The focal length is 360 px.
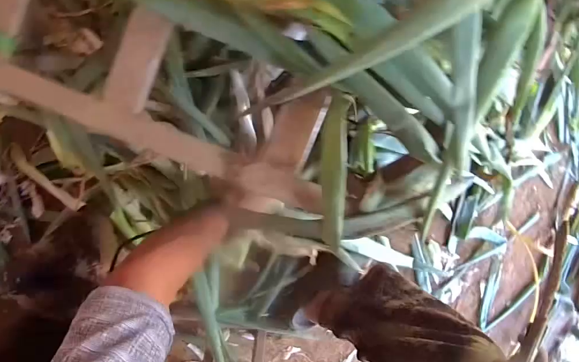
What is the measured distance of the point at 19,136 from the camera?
1.905 ft

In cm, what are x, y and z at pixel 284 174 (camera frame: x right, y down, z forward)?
(-0.5, -0.6, 35.3)

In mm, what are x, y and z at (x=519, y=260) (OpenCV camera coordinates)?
(701, 263, 888)

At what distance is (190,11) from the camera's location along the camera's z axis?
281mm

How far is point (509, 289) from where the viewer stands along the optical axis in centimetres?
90.6

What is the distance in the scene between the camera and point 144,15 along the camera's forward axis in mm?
280

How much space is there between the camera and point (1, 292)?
256 mm

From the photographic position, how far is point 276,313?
737 millimetres

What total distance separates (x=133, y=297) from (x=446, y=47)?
1.050ft

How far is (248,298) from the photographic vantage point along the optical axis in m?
0.741

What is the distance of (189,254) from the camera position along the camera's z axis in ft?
1.295

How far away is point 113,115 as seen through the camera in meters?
0.303

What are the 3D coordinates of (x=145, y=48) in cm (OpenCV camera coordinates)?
(-13.1, -12.1, 29.1)
